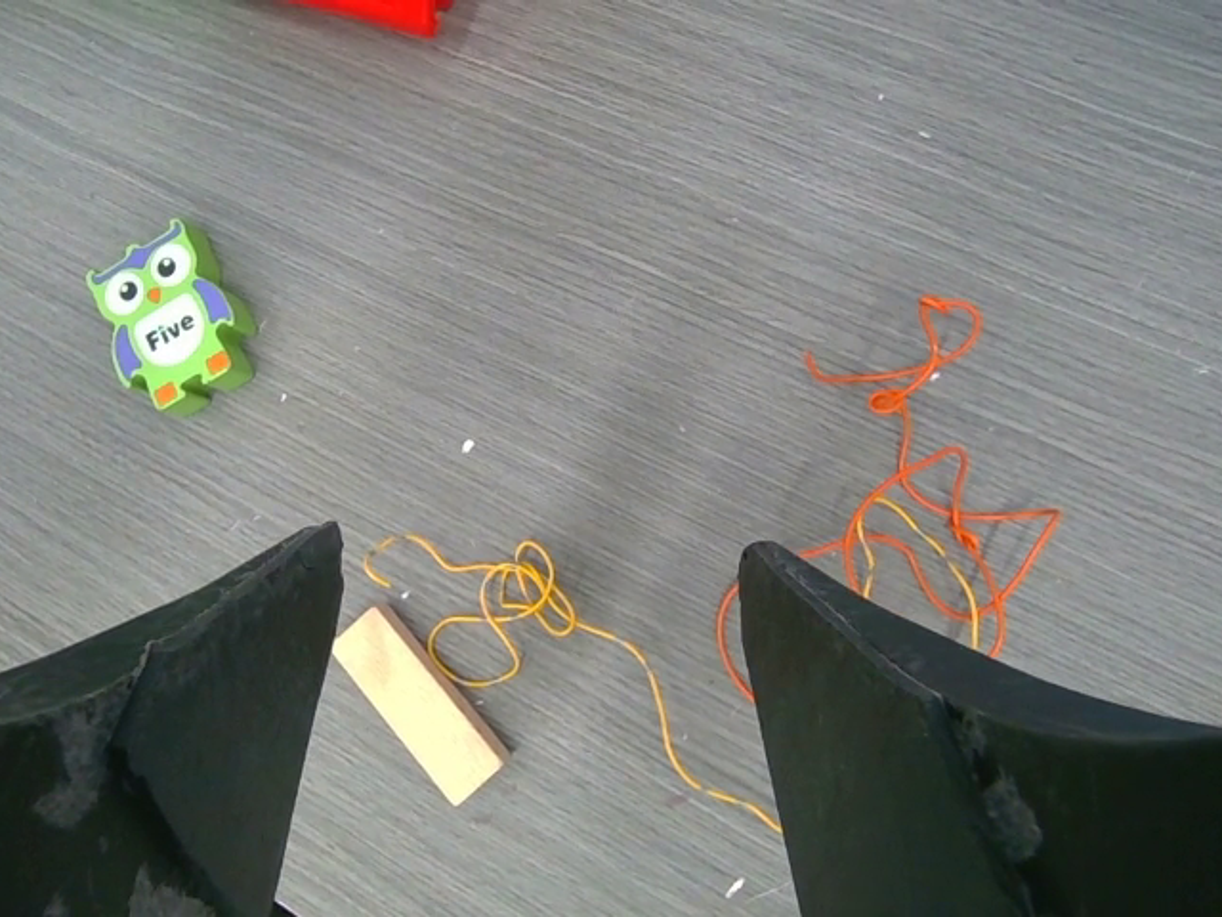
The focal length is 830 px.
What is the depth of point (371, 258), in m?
0.336
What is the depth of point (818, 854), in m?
0.106
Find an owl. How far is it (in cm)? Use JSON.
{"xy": [186, 325], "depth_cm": 32.6}
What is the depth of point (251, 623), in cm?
10.6
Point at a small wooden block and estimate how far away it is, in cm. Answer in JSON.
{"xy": [455, 746], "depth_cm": 29.6}
